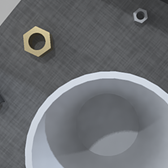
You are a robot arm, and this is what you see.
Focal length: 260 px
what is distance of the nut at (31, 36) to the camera Around 19 cm.
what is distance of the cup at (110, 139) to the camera Around 19 cm.
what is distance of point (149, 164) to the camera Around 15 cm.
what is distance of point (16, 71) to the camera Around 20 cm.
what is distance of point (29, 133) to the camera Around 12 cm.
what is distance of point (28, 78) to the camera Around 20 cm.
